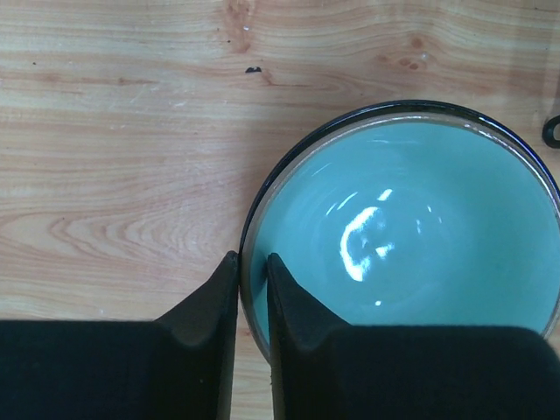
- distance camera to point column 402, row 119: 13.6 centimetres
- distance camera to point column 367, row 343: 3.4 centimetres
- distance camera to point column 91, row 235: 20.6 centimetres
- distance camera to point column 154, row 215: 20.6 centimetres
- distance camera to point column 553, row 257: 14.6 centimetres
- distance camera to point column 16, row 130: 19.4 centimetres
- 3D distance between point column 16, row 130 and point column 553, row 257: 25.7 centimetres
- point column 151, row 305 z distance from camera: 21.5 centimetres
